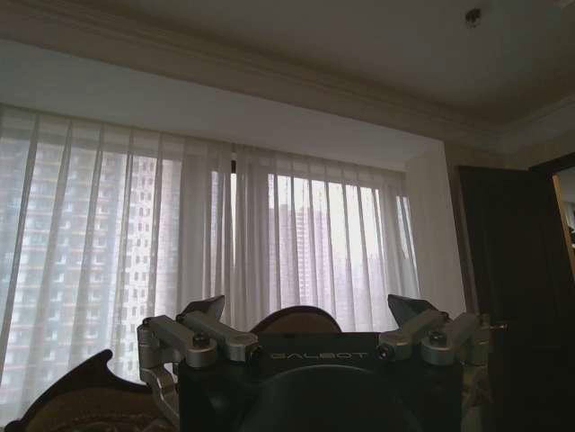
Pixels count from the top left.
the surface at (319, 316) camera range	7.0 ft.
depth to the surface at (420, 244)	9.0 ft.
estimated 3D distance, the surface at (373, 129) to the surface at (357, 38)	2.2 ft.
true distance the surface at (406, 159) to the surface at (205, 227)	5.7 ft.
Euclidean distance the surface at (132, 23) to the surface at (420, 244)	7.7 ft.
